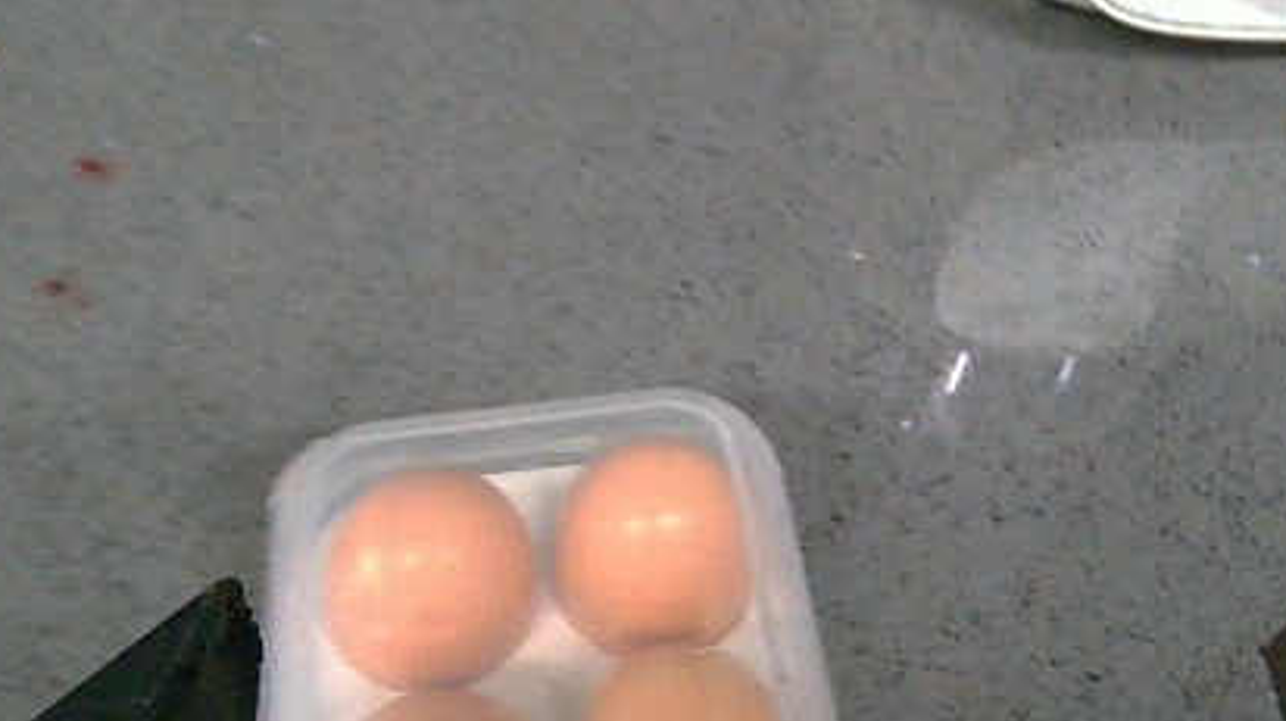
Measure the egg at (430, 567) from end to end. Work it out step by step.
True size ≈ 3.9 cm
Edge pixels: (430, 469), (430, 685)
Size in the image = 685 - 469 = 216 px
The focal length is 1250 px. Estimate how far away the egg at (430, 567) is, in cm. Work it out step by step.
Depth = focal length * true size / size in the image = 1250 * 3.9 / 216 = 22.6 cm
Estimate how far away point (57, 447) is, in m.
0.303
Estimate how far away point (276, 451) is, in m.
0.305
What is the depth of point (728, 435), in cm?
24.1
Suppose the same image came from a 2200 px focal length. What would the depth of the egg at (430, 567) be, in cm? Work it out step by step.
Depth = focal length * true size / size in the image = 2200 * 3.9 / 216 = 39.7 cm
